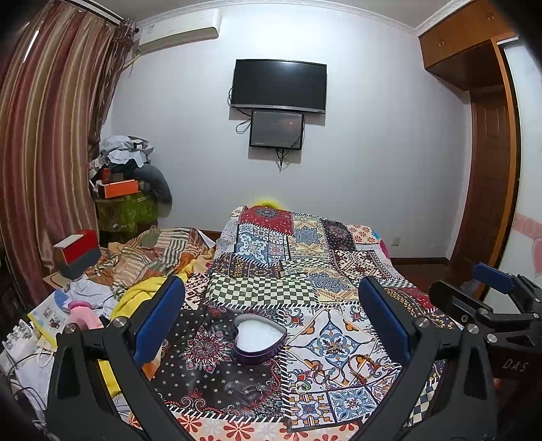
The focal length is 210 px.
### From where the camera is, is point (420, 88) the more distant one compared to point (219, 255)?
yes

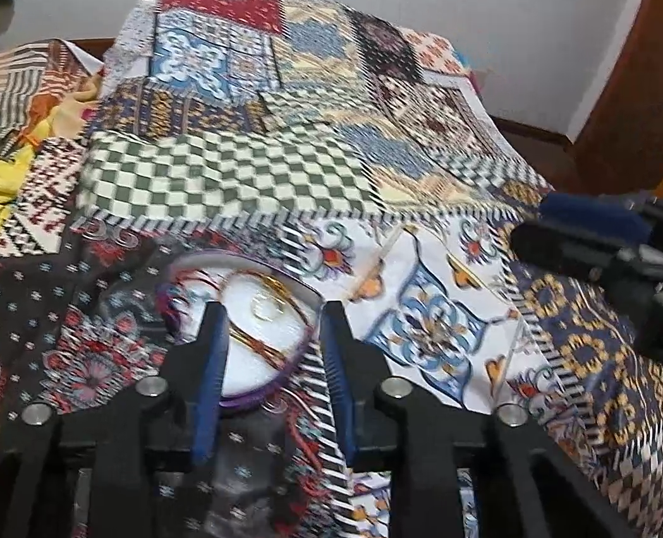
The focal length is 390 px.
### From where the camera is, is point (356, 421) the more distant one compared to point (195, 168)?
no

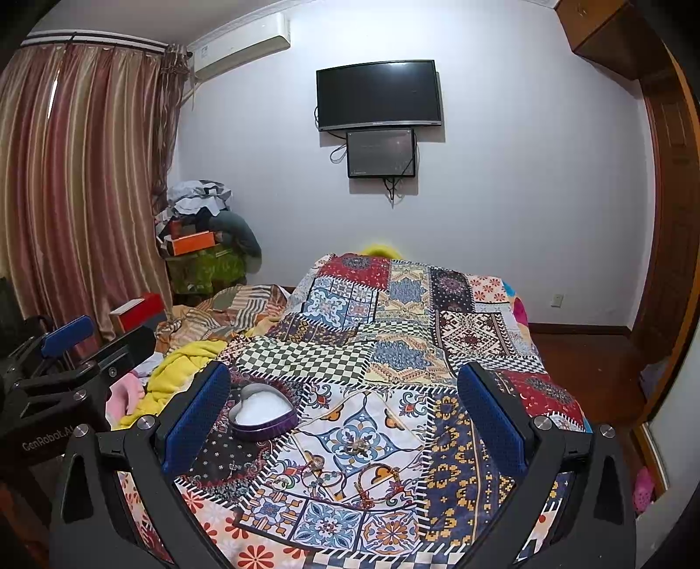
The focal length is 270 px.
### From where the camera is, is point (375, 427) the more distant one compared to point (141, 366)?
no

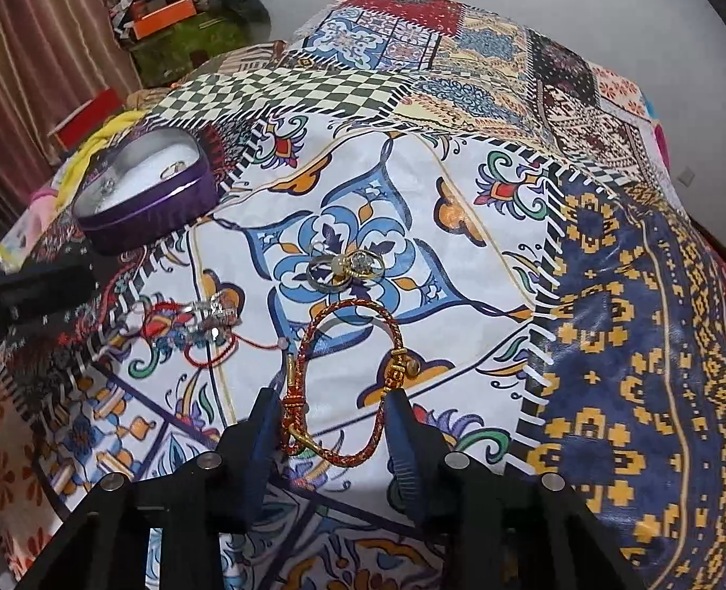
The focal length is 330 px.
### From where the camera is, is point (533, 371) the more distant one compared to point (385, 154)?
no

